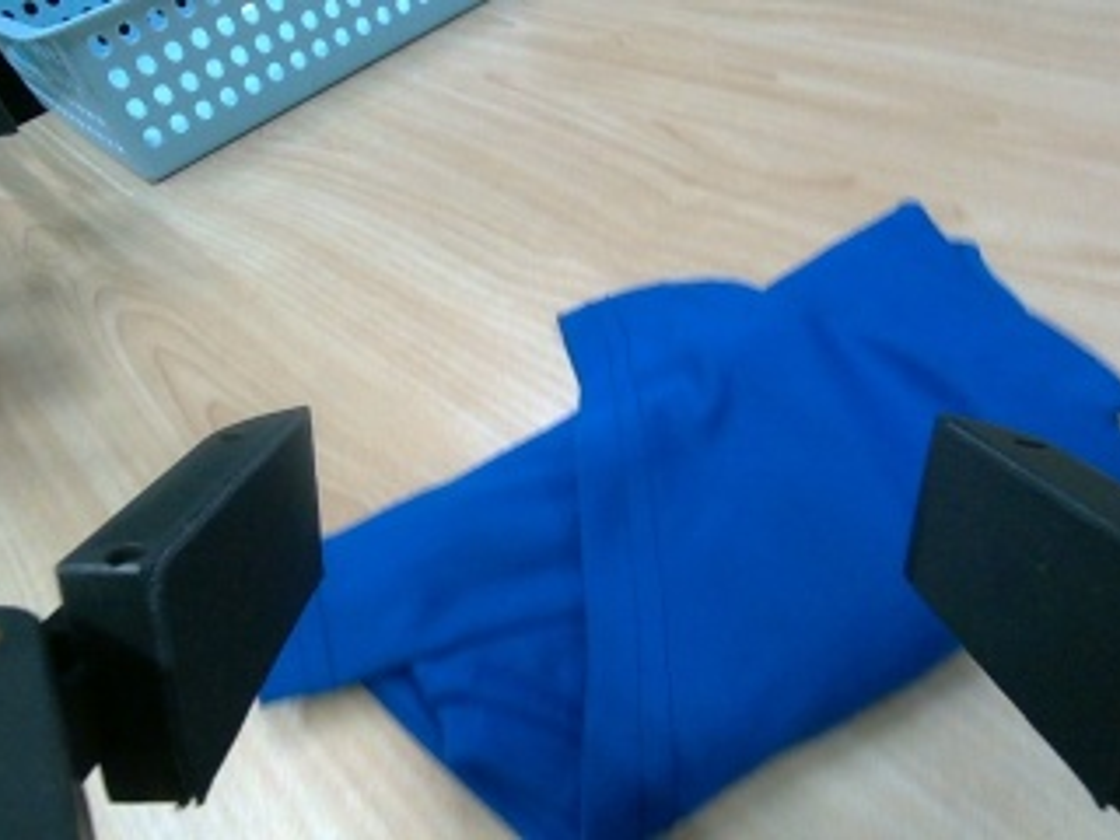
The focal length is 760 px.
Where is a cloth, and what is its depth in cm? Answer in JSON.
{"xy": [628, 607], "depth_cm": 17.9}
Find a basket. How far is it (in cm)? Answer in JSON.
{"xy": [166, 75], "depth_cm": 37.9}
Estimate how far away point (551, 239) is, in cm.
30.1
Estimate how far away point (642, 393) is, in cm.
21.2
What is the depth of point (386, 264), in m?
0.311
